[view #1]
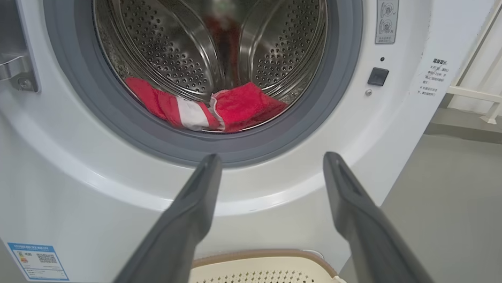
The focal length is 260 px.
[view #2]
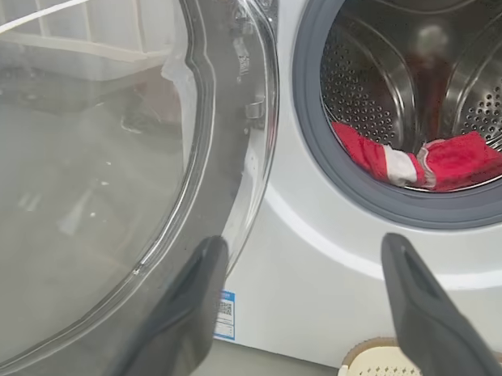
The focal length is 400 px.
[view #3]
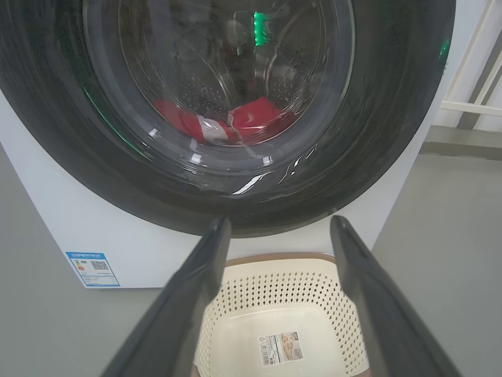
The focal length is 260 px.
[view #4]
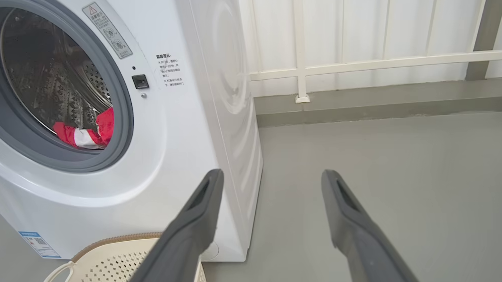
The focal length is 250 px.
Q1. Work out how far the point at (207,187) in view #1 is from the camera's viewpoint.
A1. ~88 mm

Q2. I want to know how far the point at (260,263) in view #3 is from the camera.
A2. ~497 mm

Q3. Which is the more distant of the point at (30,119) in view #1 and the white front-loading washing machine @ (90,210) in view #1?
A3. the white front-loading washing machine @ (90,210) in view #1

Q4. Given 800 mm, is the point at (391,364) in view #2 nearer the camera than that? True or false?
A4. true

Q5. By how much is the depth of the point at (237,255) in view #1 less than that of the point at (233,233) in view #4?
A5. 93 mm

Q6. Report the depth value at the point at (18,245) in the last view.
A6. ~825 mm

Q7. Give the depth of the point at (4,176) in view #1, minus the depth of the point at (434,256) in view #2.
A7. -131 mm

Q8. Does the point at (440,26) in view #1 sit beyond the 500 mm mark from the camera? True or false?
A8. false

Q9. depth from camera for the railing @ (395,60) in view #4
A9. ~1213 mm

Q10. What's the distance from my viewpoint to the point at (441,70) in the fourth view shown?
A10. ~1325 mm

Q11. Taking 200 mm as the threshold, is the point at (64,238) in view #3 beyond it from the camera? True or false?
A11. true

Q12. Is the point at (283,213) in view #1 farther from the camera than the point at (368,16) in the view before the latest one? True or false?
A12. true

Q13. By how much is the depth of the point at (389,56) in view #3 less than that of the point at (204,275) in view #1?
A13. 183 mm

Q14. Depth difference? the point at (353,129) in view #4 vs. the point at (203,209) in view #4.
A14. ~1075 mm

